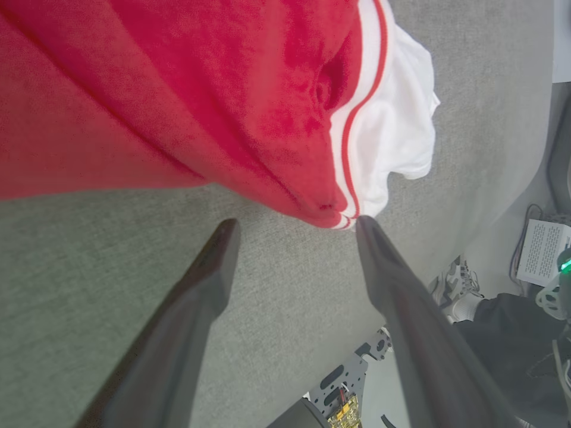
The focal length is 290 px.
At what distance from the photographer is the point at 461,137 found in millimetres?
238

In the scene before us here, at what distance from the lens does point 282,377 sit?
189 mm

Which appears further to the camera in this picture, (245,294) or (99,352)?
(245,294)

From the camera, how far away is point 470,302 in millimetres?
918

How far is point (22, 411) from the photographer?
11.1cm

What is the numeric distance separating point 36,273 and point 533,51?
1.591ft

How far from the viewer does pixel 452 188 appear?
0.825 feet

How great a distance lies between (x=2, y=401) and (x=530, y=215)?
202.0cm

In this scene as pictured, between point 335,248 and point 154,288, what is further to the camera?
point 335,248

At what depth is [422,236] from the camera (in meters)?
0.242

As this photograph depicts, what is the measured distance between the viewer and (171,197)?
12.2 cm

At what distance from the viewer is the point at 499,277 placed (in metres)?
1.389

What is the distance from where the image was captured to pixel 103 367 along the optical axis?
12.3cm

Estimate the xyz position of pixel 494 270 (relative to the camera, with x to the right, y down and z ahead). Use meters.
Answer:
(1.033, 0.283, 1.342)

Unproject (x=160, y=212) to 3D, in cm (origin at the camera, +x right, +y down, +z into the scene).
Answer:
(-4.9, -0.1, 12.1)

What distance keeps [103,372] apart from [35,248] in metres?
0.058

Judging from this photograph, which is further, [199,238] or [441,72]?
[441,72]

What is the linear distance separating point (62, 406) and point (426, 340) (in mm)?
139

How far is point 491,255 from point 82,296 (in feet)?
5.217

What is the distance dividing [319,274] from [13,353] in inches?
5.44

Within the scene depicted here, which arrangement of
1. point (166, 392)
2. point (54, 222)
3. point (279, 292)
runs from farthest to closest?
point (279, 292) > point (54, 222) > point (166, 392)

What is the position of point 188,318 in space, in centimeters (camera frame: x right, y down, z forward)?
(-2.2, 2.4, 7.0)

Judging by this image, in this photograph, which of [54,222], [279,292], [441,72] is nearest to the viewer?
[54,222]
